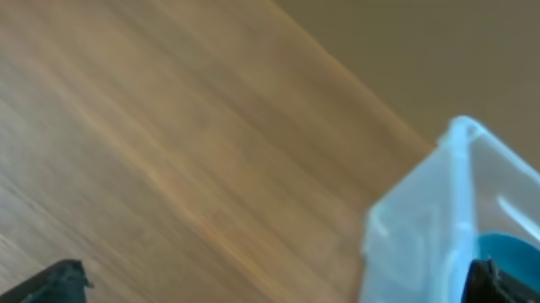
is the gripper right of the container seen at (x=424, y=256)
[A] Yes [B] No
B
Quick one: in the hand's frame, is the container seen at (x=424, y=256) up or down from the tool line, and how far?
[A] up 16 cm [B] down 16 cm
B
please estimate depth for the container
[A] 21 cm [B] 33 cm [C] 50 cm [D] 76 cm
B
